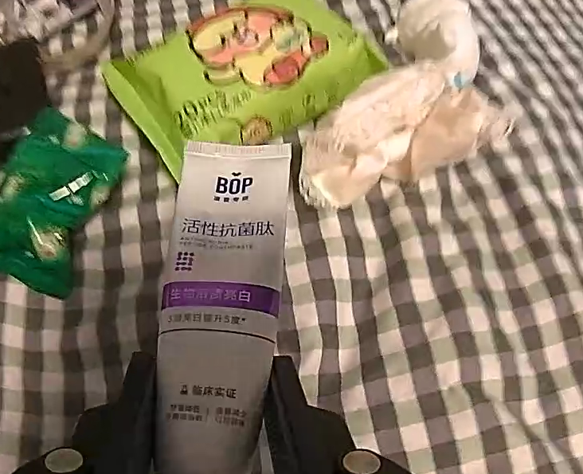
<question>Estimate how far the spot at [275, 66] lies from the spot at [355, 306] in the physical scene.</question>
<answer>They're about 12.1 cm apart.</answer>
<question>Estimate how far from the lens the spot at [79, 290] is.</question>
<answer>The camera is 20.5 cm from the spot at [79, 290].</answer>
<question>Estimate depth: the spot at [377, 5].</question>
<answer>Approximately 30.6 cm.</answer>
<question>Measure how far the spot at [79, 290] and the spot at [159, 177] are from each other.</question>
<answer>Around 6.9 cm, point to point.</answer>
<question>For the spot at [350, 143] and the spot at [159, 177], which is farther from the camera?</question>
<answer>the spot at [159, 177]</answer>
